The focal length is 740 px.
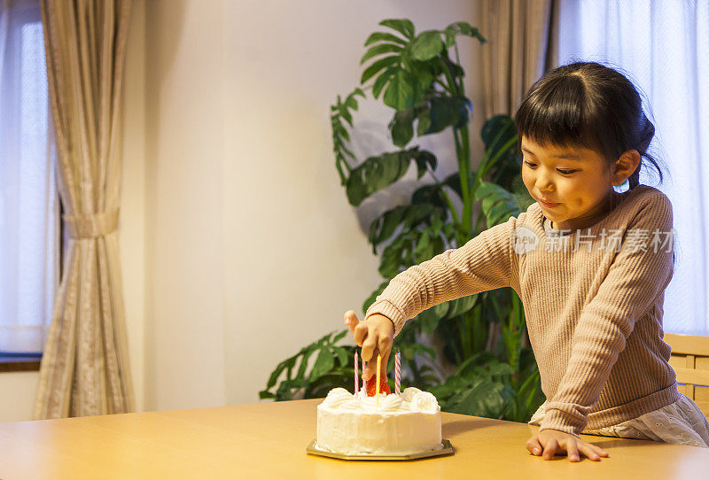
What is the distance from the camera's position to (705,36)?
261cm

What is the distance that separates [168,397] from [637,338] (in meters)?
2.31

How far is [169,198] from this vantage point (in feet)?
10.0

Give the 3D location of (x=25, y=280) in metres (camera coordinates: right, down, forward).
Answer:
(-1.36, 0.17, 3.07)

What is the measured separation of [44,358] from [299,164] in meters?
1.31

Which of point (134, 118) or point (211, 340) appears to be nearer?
point (211, 340)

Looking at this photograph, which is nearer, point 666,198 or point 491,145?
point 666,198

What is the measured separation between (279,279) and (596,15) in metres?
1.62

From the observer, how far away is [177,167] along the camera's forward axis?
3.00 meters

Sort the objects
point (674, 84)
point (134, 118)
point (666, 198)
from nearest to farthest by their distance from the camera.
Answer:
point (666, 198) < point (674, 84) < point (134, 118)

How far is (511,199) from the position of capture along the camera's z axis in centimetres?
246

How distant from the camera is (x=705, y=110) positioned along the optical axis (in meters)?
2.61

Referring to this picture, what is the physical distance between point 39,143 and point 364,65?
1.40 meters

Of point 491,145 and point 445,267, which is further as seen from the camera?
point 491,145

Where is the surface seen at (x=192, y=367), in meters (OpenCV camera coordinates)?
(-0.63, 0.49, 2.88)

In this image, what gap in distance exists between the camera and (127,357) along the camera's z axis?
10.3 feet

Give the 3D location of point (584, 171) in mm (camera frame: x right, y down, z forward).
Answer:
(340, -101, 1094)

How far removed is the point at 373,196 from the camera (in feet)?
9.95

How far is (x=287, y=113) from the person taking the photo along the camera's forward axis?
9.21 ft

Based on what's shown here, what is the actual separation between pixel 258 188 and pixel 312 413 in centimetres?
149

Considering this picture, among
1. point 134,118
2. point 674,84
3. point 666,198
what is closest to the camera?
point 666,198

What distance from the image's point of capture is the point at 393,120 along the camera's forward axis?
2854mm

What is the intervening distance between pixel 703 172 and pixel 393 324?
6.12ft
